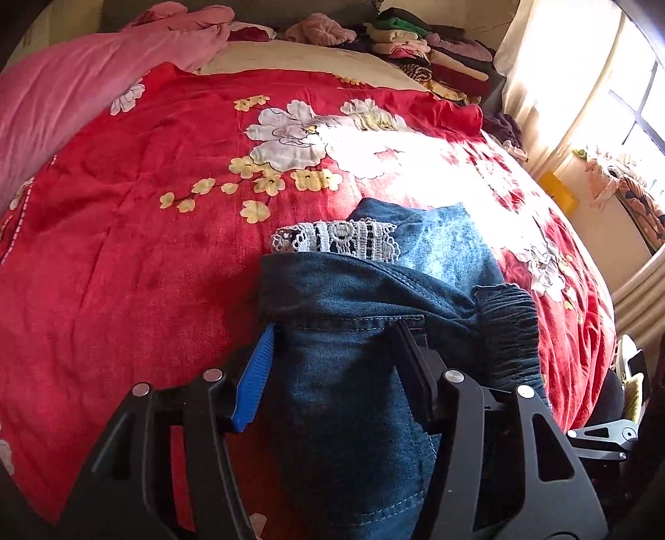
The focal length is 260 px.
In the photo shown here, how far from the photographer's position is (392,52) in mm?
1182

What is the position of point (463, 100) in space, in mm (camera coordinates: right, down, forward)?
(945, -1182, 1378)

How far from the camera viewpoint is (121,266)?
0.432ft

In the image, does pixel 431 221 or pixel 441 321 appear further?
pixel 431 221

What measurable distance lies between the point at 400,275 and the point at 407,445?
8.2 centimetres

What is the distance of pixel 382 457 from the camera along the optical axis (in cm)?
7.9

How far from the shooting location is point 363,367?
10.3 centimetres

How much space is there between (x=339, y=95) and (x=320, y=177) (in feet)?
0.76

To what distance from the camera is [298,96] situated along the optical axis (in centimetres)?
29.7

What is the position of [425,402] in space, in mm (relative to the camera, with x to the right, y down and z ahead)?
(29, 42, 67)

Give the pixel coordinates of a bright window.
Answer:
[636,83]

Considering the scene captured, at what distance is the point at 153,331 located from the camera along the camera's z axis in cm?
11.6

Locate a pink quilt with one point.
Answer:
(83,96)

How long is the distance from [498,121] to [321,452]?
6.107 feet

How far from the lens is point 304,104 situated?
0.30m

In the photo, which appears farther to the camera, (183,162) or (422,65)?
(422,65)

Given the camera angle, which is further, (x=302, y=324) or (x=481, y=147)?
(x=481, y=147)

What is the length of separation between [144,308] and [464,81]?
2.05m

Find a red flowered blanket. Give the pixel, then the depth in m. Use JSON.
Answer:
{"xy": [125, 229], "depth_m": 0.148}

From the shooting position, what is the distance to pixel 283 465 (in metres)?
0.08
